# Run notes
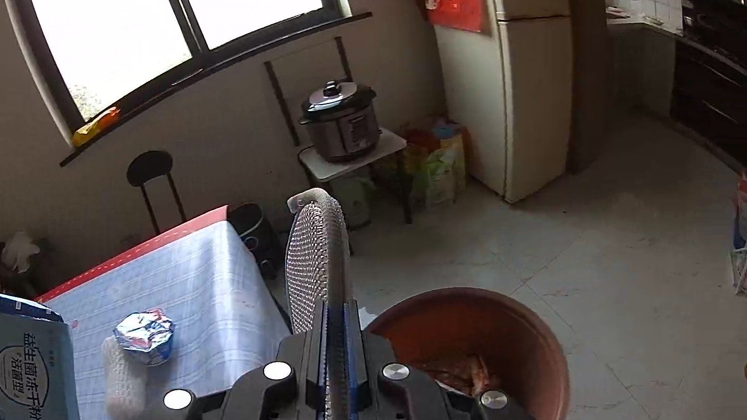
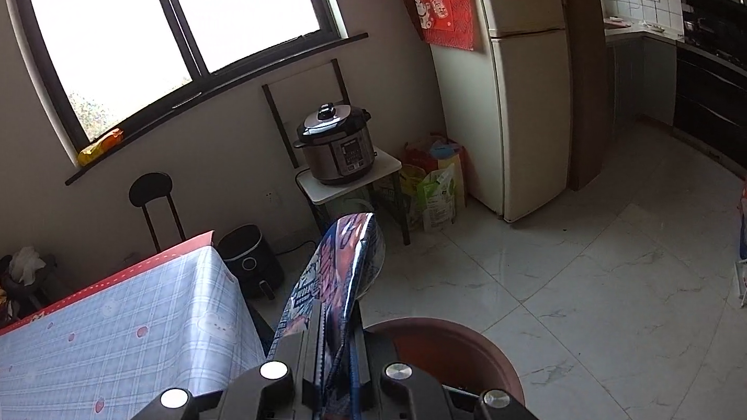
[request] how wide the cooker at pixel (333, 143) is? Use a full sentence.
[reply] Side to side, the width of the cooker at pixel (333, 143) is about 284 millimeters.
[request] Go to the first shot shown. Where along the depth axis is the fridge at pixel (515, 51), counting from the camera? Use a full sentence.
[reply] Along the camera's viewing axis, the fridge at pixel (515, 51) is 921 millimeters out.
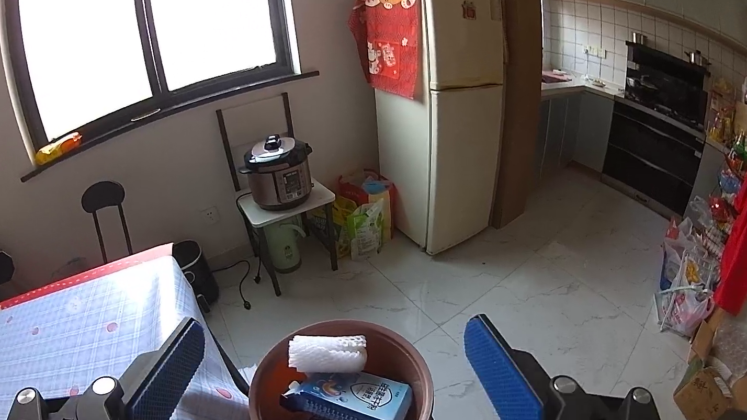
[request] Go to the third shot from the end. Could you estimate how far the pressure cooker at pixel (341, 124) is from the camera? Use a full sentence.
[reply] The camera depth at the pressure cooker at pixel (341, 124) is 1114 millimeters.
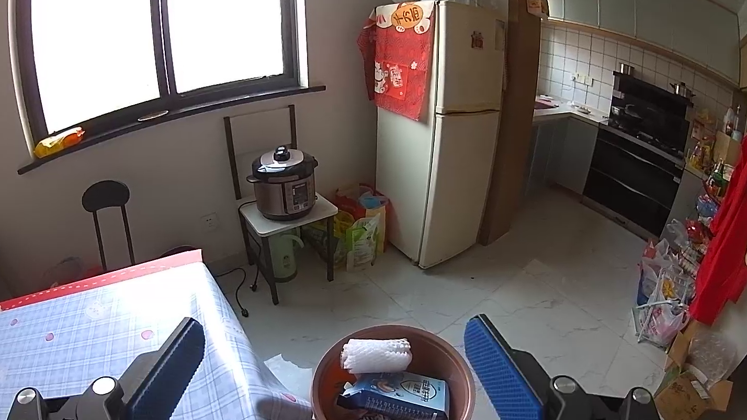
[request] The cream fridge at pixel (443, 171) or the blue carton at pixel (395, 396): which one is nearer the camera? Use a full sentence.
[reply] Of the cream fridge at pixel (443, 171) and the blue carton at pixel (395, 396), the one in front from the camera's view is the blue carton.
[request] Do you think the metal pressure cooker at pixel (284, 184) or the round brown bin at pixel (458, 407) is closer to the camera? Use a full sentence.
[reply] When the metal pressure cooker at pixel (284, 184) and the round brown bin at pixel (458, 407) are compared by distance to the camera, the closer is the round brown bin.
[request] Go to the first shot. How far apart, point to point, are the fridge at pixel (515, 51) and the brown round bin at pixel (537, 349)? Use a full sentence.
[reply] Going straight from the fridge at pixel (515, 51) to the brown round bin at pixel (537, 349) covers 1102 millimeters.
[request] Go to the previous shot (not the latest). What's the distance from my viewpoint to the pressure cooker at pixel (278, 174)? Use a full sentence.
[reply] The camera's distance to the pressure cooker at pixel (278, 174) comes out to 1265 millimeters.
